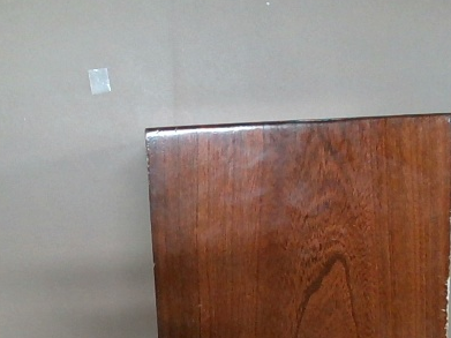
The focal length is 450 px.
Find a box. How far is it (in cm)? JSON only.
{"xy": [301, 285], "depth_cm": 38.1}
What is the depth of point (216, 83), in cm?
56.3
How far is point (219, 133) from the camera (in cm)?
36.2
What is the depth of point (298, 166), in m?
0.368
